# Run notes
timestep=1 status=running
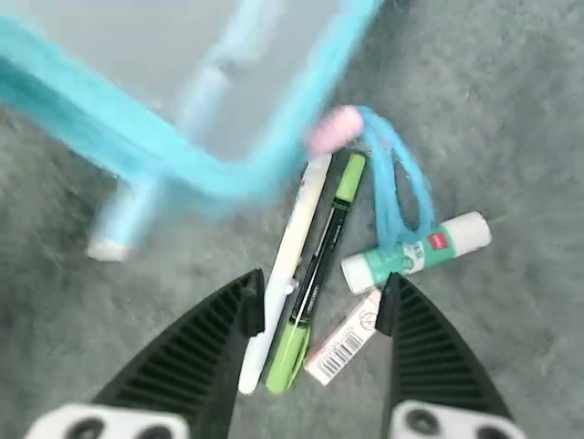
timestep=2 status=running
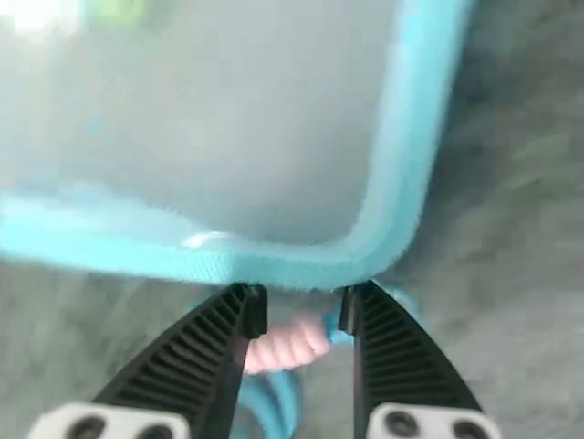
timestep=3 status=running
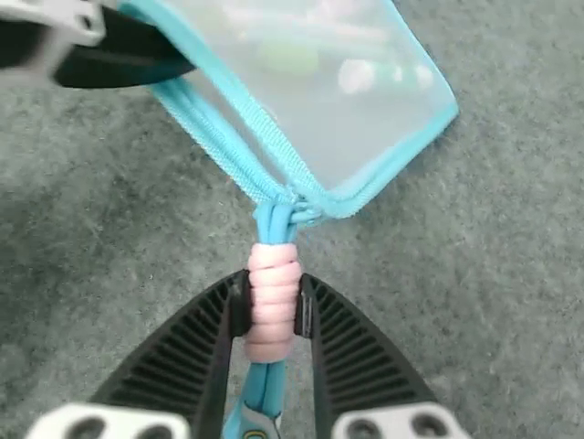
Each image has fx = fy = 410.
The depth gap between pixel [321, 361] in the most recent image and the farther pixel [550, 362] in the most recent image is 20.9 cm.
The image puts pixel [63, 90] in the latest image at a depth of 27.2 cm.
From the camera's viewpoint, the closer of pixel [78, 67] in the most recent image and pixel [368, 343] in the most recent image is pixel [368, 343] in the most recent image.
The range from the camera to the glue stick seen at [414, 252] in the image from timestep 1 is 22.9 cm.
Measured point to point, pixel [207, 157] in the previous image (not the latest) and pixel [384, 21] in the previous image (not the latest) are 6.9 cm apart.
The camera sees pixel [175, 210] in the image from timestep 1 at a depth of 23.0 cm.
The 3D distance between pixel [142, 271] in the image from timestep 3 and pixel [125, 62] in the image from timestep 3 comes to 15.3 cm.
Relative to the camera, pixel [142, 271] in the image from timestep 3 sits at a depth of 26.4 cm.
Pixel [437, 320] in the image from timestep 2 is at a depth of 13.4 cm.
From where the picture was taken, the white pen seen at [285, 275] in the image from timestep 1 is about 23.0 cm away.
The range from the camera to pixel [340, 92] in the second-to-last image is 12.4 cm.
